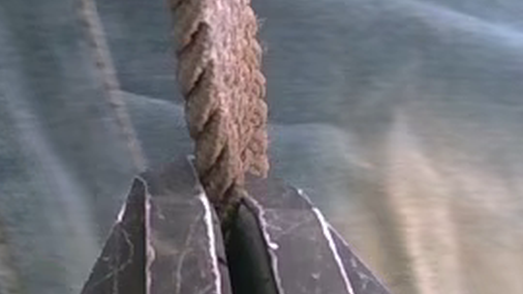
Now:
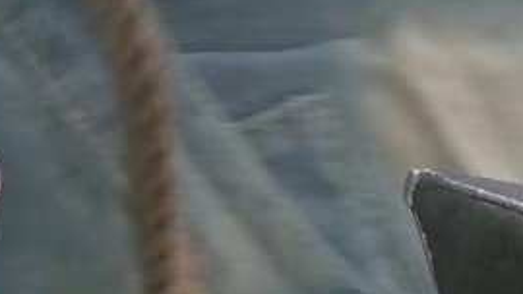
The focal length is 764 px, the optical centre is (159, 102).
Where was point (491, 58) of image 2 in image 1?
[484, 194]
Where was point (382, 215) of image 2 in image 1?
out of view
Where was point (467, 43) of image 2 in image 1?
[464, 169]
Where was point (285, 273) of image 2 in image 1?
out of view
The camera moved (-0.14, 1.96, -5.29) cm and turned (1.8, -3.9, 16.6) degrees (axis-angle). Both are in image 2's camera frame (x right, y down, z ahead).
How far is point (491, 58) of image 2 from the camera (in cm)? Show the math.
In image 1: (484, 194)
Lens distortion: small
Corrected for the turn = (484, 194) rotated by (-1.8, 3.9, -16.6) degrees = (564, 114)
Parallax in x = 564 - 491 = 73 px
Pixels from centre = 564 - 159 = 405 px
Depth = (focal length * move right - pixels from centre * move ahead) / parallax = (764 * (-0.14) - 405 * (-5.29)) / 73 = (-106.96 - (-2142.45)) / 73 = 2035.49 / 73 = 27.9 cm
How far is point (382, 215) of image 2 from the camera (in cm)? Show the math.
In image 1: out of view, so can't triangulate
Depth by eye: about 23.7 cm
